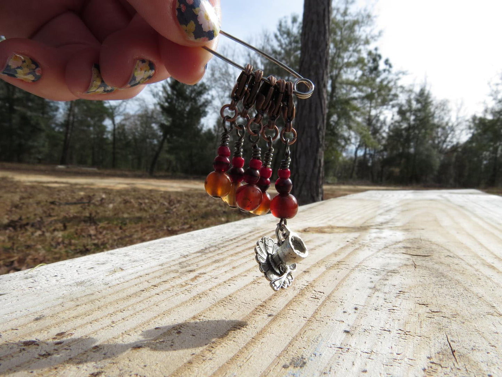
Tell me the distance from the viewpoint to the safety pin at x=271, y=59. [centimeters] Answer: I'd estimate 13.1 centimeters.
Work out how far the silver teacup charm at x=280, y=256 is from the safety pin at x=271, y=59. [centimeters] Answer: Estimated: 6.6 centimeters.
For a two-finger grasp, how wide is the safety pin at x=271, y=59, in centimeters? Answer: I'd say 0.9 centimeters.
